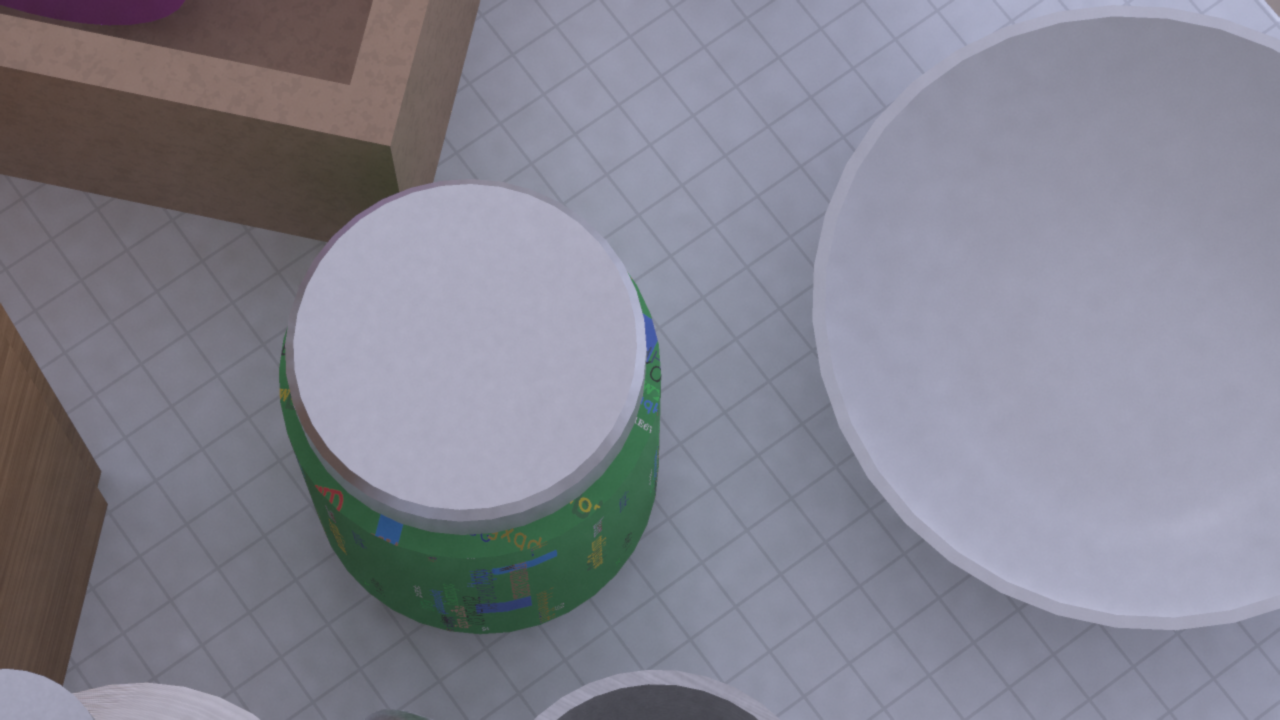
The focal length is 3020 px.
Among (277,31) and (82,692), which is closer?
(82,692)

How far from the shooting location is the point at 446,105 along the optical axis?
0.759 metres

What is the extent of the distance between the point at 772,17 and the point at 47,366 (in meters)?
0.204

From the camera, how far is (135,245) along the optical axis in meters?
0.758

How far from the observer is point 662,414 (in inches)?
29.30

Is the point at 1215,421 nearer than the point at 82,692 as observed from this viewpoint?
No

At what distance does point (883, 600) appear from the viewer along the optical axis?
2.394ft

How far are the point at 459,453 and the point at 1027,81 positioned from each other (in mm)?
191

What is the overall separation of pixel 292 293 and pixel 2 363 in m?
0.144

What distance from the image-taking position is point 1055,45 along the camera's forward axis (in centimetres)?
73.8

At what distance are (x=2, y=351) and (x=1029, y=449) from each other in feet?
0.843

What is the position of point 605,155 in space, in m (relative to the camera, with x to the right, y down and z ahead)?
(-0.009, -0.052, 0.766)

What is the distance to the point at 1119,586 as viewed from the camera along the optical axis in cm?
71.0

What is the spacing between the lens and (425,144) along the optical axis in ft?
2.420

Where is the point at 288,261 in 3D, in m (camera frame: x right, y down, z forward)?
(-0.088, -0.025, 0.757)

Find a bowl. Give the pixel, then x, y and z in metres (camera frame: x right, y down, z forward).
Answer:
(1073, 314), at (0.108, -0.011, 0.748)

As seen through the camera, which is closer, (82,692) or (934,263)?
(82,692)

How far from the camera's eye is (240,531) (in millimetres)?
735
